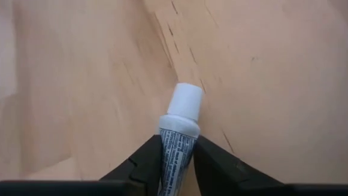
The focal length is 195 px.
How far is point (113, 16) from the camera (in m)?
0.173
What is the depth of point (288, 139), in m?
0.109
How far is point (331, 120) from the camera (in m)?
0.107
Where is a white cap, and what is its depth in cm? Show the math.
Position in the image: (186, 98)
Opposite edges: (172, 97), (200, 104)
Size in the image = √((200 - 172)² + (104 - 97)²) = 29 px
Actual size ≈ 1.6 cm
Distance from the camera = focal length · actual size / size in the image = 195 · 1.6 / 29 = 10.8 cm
